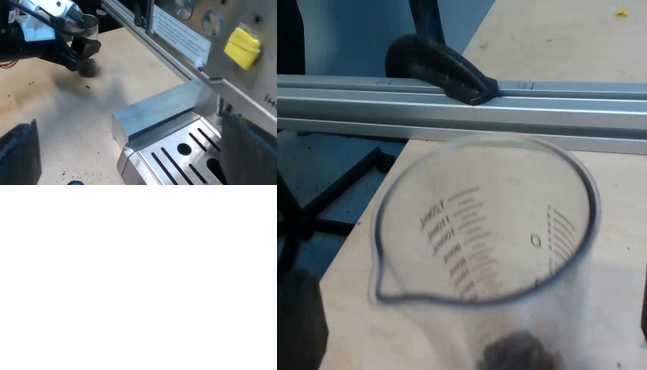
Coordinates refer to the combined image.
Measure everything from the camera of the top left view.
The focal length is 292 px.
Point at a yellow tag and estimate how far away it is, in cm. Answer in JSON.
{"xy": [242, 48], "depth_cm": 17.5}
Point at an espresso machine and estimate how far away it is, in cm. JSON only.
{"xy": [200, 12], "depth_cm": 20.2}
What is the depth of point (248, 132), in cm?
8.8
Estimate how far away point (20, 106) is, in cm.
50.7
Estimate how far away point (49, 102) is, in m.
0.52
